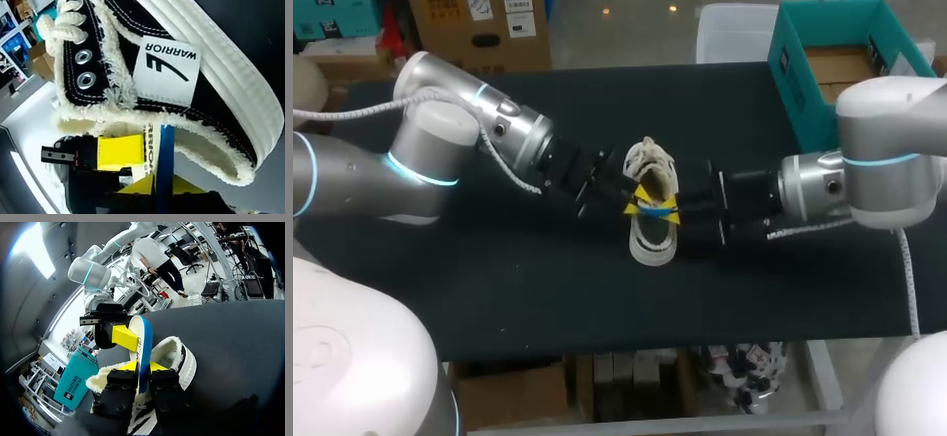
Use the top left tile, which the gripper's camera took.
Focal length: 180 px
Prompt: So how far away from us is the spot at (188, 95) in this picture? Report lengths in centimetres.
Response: 8.9 centimetres.

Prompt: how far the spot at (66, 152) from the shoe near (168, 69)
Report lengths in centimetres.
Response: 15.2 centimetres.

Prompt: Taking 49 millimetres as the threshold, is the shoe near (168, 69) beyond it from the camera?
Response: Yes.

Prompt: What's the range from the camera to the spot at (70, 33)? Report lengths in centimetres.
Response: 11.0 centimetres.

